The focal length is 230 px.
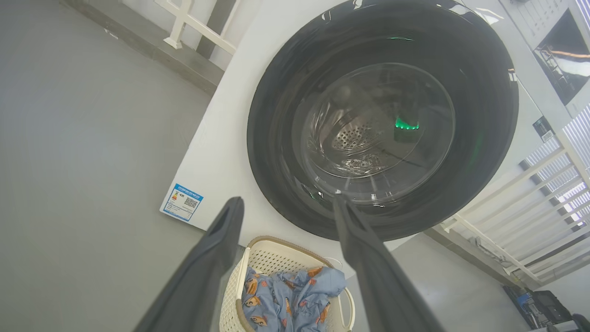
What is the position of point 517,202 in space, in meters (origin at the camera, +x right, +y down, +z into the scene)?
(1.379, 0.268, 1.356)

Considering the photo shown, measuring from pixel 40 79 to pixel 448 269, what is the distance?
2.012m

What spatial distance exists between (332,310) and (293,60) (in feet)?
1.781

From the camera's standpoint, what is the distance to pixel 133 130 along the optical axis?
68.6 cm

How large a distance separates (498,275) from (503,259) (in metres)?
0.132

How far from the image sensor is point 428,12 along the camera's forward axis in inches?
11.47

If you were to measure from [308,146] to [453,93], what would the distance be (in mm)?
258

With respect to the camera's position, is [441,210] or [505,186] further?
[505,186]

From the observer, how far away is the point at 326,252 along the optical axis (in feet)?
2.007

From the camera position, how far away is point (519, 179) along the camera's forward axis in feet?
4.140

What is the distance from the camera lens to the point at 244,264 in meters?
0.431

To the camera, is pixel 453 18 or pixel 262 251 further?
pixel 262 251

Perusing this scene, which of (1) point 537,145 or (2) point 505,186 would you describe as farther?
(2) point 505,186

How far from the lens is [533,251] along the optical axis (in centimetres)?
158.4

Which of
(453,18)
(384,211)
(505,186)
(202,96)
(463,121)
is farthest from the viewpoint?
(505,186)

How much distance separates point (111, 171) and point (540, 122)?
0.923m

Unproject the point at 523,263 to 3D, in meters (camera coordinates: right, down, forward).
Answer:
(1.755, 0.802, 1.650)

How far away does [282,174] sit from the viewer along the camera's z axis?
439mm

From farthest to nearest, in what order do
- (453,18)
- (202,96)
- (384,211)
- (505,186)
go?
(505,186) → (202,96) → (384,211) → (453,18)

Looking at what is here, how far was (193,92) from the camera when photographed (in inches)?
39.39

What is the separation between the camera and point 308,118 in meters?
0.411

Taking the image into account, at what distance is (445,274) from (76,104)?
71.09 inches

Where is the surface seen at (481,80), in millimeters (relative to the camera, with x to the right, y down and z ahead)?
(282, -118, 334)
